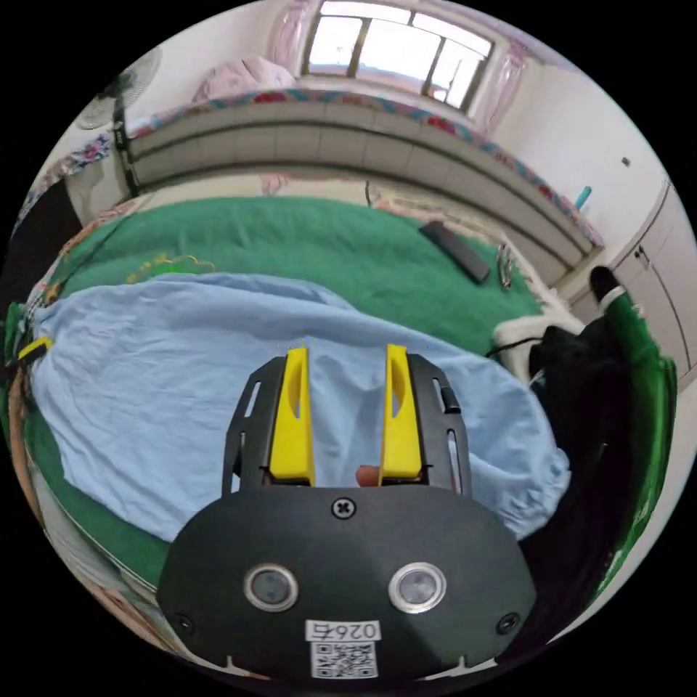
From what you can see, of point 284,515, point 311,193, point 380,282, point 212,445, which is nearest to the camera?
point 284,515

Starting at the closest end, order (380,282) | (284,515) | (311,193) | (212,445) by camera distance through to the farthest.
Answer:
(284,515) → (212,445) → (380,282) → (311,193)

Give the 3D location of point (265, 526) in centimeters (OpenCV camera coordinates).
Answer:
(-2.2, 4.5, 3.8)

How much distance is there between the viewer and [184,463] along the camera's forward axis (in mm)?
168

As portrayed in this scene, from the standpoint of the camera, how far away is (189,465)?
17.0 cm

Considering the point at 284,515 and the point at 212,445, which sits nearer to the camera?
the point at 284,515

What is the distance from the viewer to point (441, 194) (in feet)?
3.145

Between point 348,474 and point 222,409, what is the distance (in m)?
0.159

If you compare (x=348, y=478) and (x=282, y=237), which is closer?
(x=348, y=478)

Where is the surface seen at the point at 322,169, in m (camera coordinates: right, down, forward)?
(-0.160, -1.021, 0.861)

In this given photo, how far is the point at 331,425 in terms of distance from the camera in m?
0.213

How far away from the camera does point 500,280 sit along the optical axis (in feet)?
1.417

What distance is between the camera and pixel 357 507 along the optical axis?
0.044 m

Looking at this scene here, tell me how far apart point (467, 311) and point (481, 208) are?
4.139 feet

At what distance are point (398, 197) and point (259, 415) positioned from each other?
0.724 metres

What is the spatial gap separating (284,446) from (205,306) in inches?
10.44

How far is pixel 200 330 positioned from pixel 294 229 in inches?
10.44

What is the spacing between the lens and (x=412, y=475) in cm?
5.9

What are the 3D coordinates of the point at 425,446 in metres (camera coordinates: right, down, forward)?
(0.026, 0.033, 0.066)

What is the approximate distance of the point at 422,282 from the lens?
35.5 cm

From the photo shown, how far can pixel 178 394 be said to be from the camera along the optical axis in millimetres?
199

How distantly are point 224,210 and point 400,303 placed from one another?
0.459 metres

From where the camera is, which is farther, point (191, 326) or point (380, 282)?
point (380, 282)
